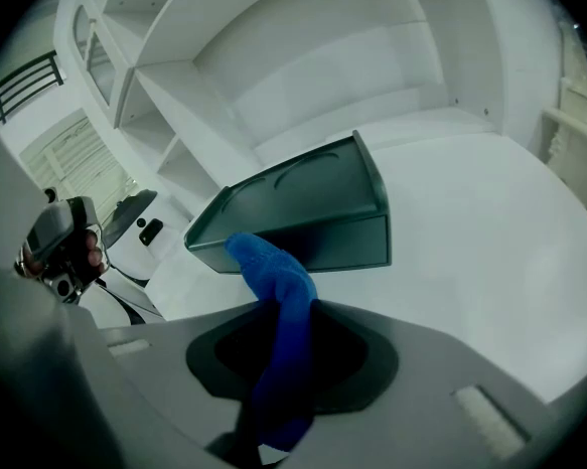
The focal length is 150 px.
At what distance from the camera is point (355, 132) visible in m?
0.15

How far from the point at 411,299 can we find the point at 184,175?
78.6 centimetres

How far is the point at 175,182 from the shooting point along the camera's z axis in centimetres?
52.0

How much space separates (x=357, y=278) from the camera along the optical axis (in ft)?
0.44

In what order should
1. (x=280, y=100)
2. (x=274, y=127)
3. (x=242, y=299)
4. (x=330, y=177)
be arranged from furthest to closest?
1. (x=274, y=127)
2. (x=280, y=100)
3. (x=242, y=299)
4. (x=330, y=177)

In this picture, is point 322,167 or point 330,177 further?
point 322,167

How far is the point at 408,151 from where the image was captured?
8.31 inches

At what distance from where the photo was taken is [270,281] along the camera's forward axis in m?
0.10

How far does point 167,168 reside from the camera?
483 mm

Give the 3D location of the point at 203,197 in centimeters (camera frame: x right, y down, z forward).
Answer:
(-41.2, -16.5, 63.3)

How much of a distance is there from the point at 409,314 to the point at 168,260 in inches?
24.78

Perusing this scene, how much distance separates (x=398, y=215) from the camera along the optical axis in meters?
0.15

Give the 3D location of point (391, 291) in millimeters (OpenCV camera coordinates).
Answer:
(82, 49, 111)

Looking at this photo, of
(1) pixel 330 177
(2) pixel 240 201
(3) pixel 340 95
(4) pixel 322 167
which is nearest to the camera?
(1) pixel 330 177

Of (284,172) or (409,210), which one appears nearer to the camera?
(409,210)

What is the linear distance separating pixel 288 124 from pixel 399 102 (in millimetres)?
363

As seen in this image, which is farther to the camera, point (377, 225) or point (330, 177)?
point (330, 177)

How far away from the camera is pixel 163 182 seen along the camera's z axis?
1.598ft

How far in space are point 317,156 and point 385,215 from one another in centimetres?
13.3

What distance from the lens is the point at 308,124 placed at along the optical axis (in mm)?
419

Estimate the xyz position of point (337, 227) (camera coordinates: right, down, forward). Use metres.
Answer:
(0.030, -0.004, 0.102)

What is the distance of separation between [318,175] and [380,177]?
0.07 metres

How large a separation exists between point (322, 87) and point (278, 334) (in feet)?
1.89
